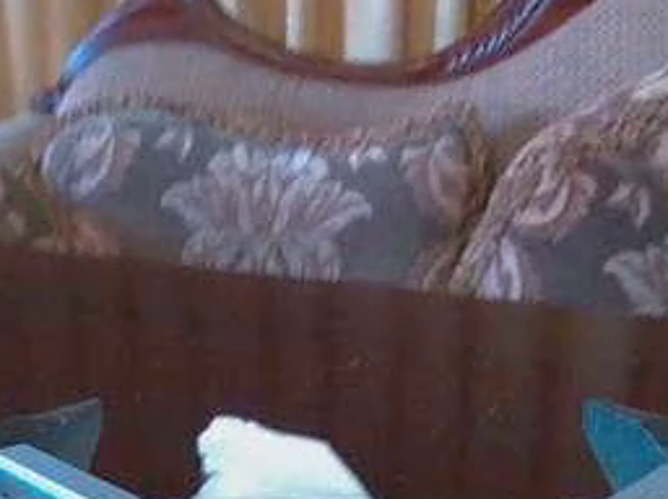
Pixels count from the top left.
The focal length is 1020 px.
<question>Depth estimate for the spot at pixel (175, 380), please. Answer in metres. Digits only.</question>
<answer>0.47</answer>
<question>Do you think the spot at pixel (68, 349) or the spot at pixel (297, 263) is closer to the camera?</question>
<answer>spot at pixel (68, 349)</answer>
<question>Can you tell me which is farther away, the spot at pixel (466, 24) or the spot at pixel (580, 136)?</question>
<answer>spot at pixel (466, 24)</answer>
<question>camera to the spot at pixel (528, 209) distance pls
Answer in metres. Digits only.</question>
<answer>1.42</answer>
